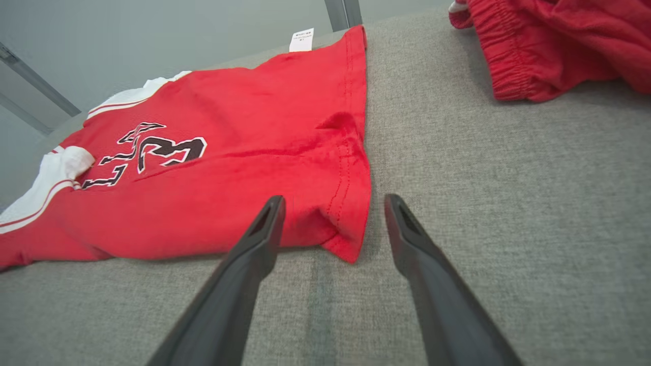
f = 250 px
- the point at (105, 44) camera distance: 0.62 m.
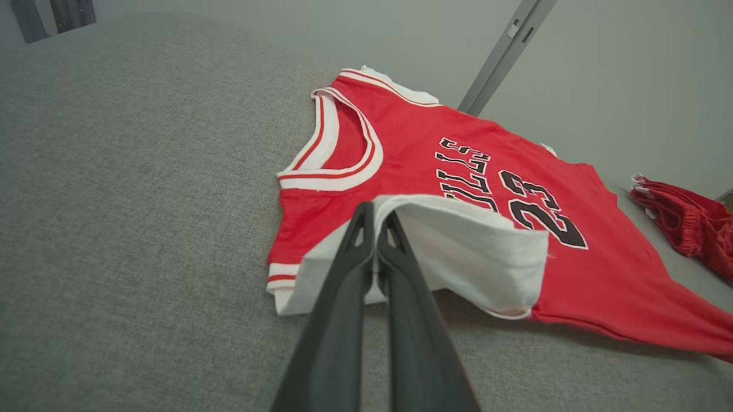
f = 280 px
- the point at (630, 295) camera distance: 0.23 m.
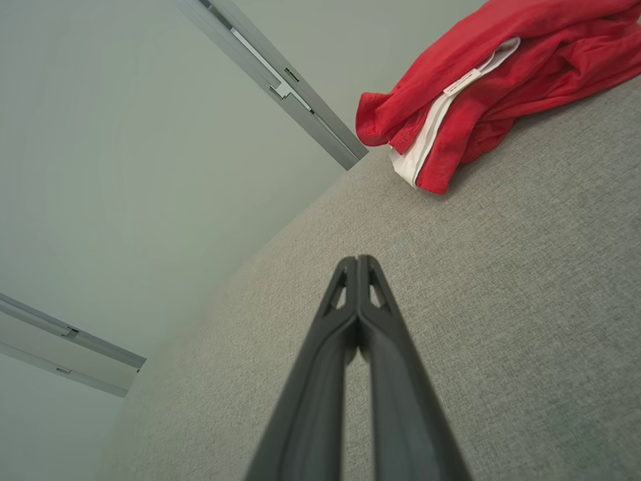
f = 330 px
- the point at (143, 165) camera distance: 0.67 m.
